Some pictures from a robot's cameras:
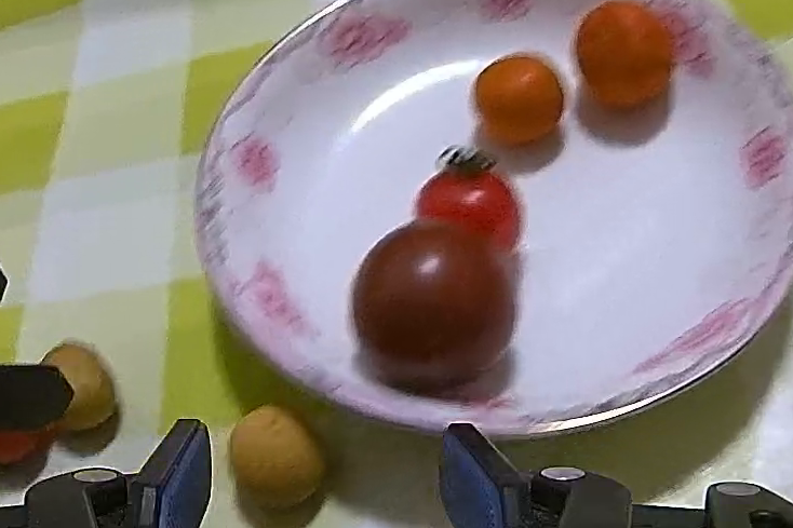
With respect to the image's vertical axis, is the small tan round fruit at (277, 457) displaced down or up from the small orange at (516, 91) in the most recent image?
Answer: down
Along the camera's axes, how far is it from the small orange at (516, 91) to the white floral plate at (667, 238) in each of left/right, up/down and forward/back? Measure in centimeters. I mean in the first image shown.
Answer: right by 4.2; down by 4.7; back by 2.1
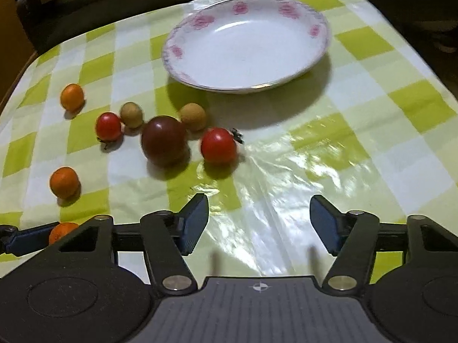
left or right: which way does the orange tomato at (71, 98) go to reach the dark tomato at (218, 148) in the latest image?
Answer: right
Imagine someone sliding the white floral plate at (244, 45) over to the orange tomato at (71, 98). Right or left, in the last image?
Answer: left
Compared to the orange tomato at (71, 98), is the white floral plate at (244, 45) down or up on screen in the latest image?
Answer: up
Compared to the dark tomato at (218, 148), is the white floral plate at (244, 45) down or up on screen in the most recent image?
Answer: up
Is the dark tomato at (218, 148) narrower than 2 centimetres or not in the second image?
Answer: no
